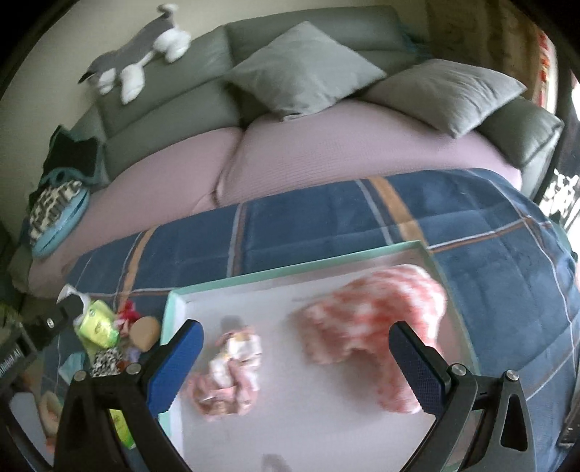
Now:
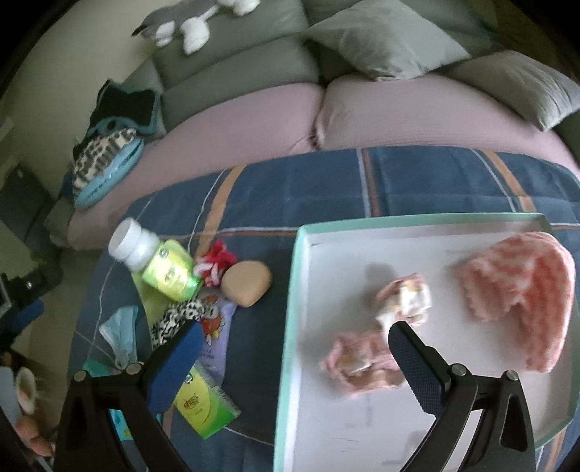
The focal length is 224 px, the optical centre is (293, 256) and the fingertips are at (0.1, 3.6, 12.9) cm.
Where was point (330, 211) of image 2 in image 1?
[202, 272]
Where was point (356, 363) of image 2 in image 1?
[203, 395]
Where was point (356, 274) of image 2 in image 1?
[214, 326]
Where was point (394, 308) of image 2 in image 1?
[224, 354]
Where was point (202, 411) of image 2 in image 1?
[123, 427]
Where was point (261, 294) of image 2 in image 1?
[153, 342]
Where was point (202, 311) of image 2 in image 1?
[118, 355]
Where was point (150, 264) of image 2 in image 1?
[84, 321]
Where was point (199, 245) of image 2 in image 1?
[120, 303]
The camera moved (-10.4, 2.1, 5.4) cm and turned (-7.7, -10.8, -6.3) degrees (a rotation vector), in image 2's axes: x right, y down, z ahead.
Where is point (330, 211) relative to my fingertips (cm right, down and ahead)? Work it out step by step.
Same point in image 1: (202, 272)
Lens distortion: too large to triangulate
Depth ≈ 23.8 cm
Right of the camera = (x - centre x) · depth / focal length = (330 - 293) · 23.8 / 224 = 3.9 cm
Down from the camera = (y - centre y) · depth / focal length = (211 - 256) · 23.8 / 224 = -4.8 cm
From the fingertips = (right, down, depth) - fingertips = (3.9, -4.8, 23.8) - (0.1, 3.6, 12.9) = (3.8, -8.4, 10.9) cm
Would closing now pinch that exact spot? no
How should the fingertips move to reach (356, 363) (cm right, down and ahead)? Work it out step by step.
Same point in image 1: (203, 395)
Lens distortion: too large to triangulate
Depth ≈ 13.7 cm
Right of the camera ≈ 4.3 cm
Down from the camera ≈ 7.4 cm
From the fingertips = (right, down, depth) - fingertips = (4.3, 7.4, 13.7) - (0.1, 3.6, 12.9) = (4.2, 3.8, 0.8) cm
Would closing now pinch that exact spot? no
